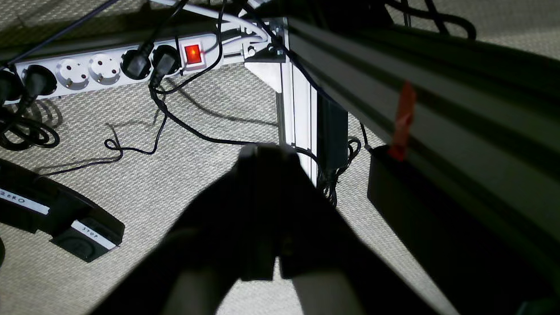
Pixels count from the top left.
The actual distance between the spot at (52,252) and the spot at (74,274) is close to 84mm.
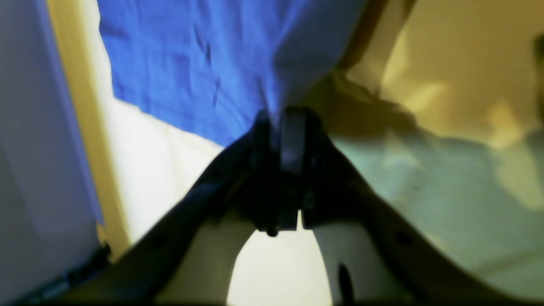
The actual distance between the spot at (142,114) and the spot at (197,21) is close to 156mm.
